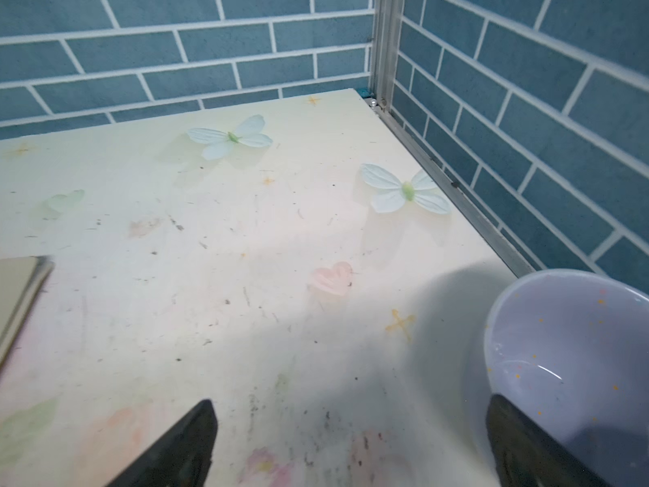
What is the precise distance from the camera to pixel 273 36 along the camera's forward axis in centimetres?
41.5

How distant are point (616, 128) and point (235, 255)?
332mm

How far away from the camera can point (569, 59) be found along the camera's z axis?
8.72 inches

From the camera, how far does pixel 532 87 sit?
256 mm

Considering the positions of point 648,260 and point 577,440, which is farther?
point 648,260

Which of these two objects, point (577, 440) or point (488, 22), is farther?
point (488, 22)

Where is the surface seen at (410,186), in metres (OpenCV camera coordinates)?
(0.102, -0.061, 0.314)

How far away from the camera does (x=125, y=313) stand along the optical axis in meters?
0.227

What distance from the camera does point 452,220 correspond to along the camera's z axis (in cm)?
27.8

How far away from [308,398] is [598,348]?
0.606ft

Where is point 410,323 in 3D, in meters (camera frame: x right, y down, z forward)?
(0.069, 0.059, 0.210)

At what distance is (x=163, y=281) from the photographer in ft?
0.803

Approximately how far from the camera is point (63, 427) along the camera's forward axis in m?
0.180

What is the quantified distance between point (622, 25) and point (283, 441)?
0.357 m

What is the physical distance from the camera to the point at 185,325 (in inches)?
8.60

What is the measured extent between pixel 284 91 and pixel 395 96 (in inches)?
7.64

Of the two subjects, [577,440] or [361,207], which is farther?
[361,207]

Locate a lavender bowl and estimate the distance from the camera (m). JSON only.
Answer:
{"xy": [608, 370], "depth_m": 0.152}
